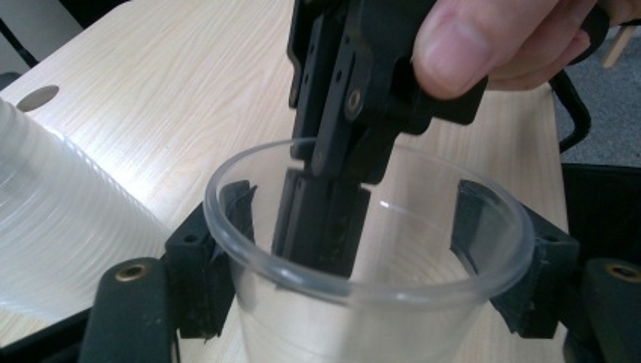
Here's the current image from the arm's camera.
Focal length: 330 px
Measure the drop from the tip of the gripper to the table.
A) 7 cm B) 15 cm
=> A
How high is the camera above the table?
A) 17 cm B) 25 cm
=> A
